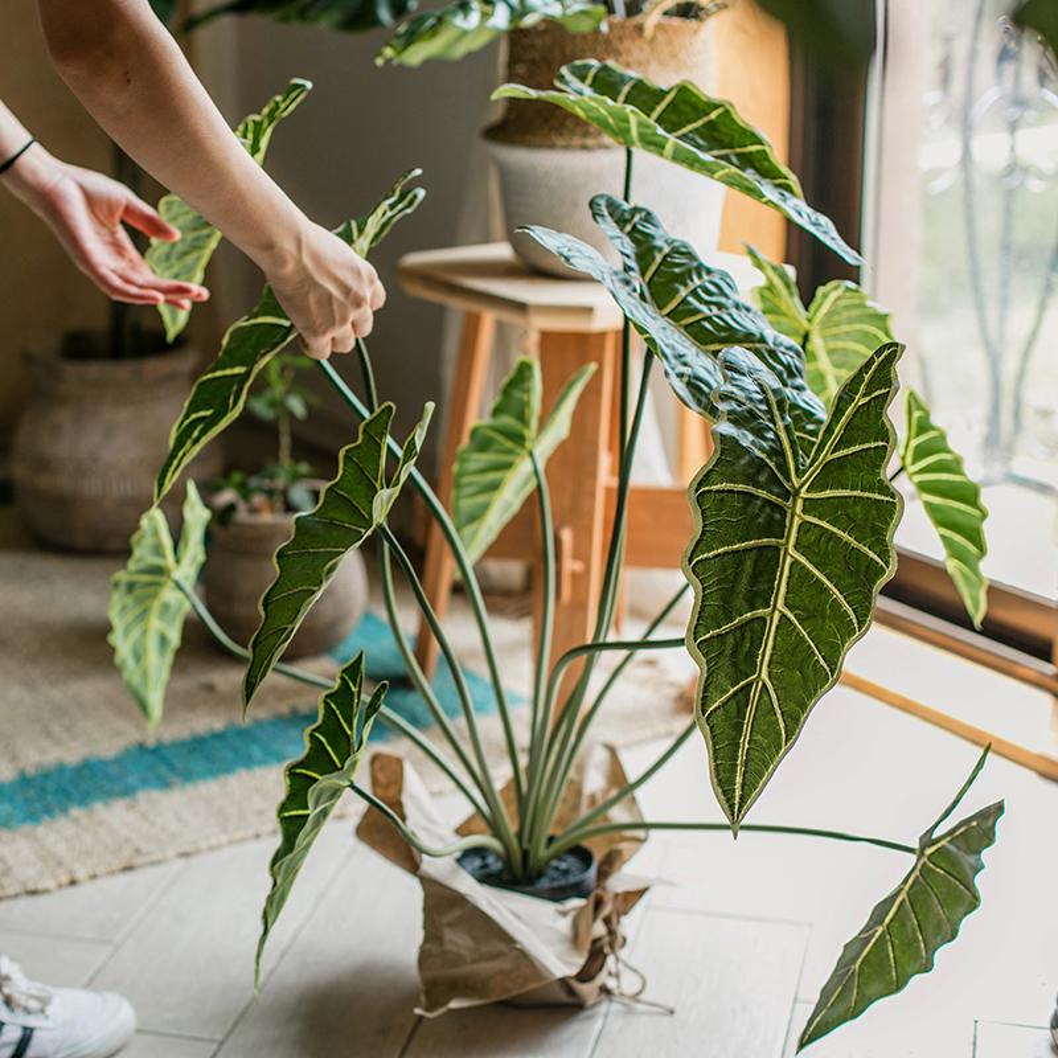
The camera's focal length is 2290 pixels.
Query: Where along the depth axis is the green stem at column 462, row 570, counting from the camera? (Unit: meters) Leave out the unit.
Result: 2.179
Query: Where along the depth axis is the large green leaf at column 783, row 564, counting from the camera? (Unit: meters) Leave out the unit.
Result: 1.645
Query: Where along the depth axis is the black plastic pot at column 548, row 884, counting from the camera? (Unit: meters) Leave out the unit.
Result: 2.245
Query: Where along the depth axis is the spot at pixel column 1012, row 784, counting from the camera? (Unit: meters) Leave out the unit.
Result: 2.681
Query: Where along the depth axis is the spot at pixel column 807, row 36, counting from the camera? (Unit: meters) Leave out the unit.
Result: 0.972
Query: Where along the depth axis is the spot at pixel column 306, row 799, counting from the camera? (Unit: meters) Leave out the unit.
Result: 1.859
